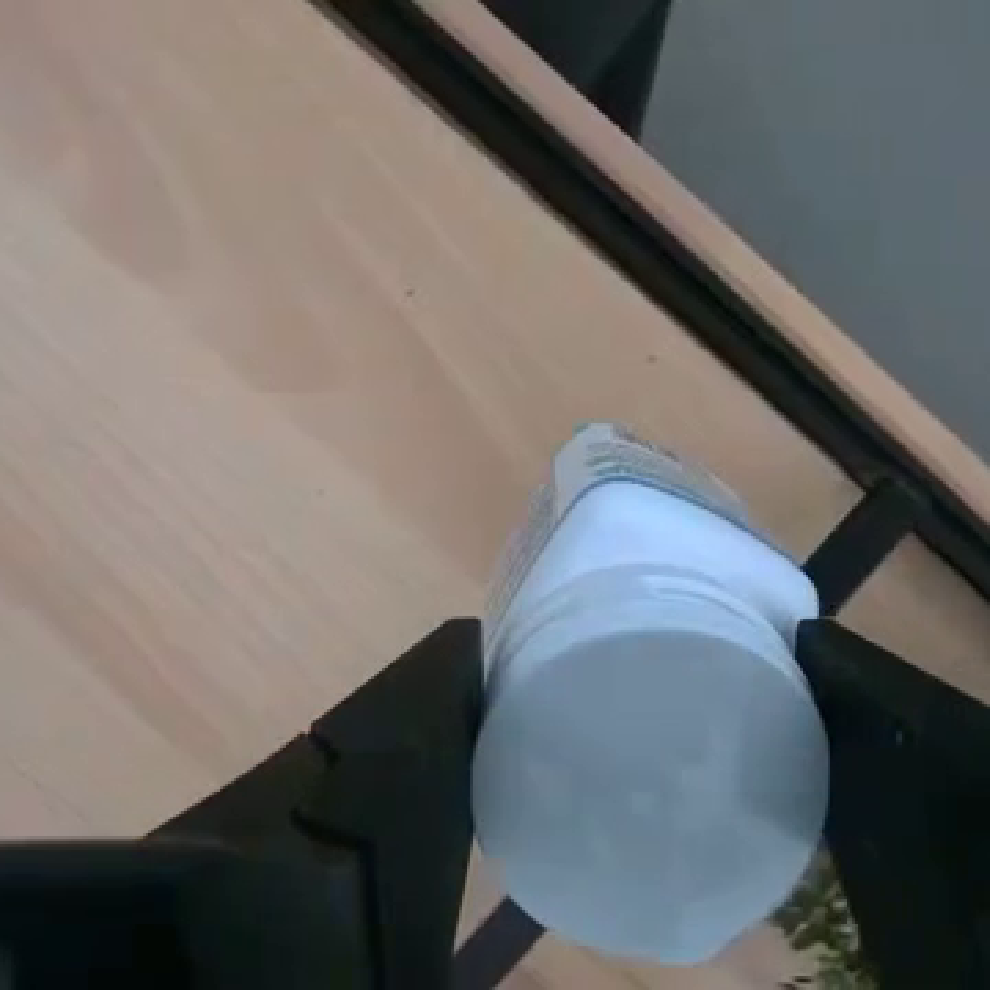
### Depth to the white-capped white bottle at column 650, row 721, please. (Unit: inches) Tell me briefly.
The white-capped white bottle at column 650, row 721 is at a depth of 3.5 inches.

